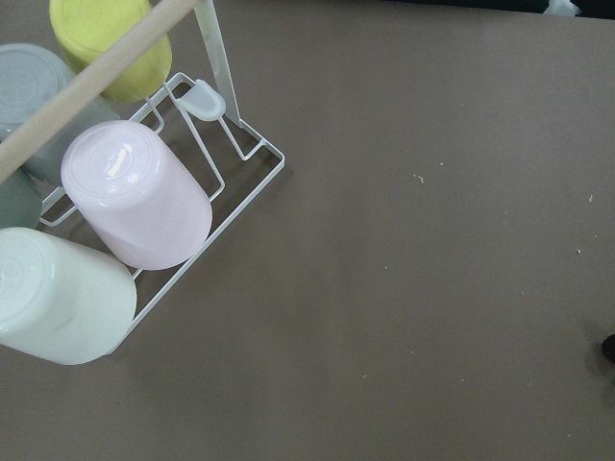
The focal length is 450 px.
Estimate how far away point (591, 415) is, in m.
0.38
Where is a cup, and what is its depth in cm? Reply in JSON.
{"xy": [67, 295], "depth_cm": 23.1}
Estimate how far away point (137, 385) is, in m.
0.36
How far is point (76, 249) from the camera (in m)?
0.25
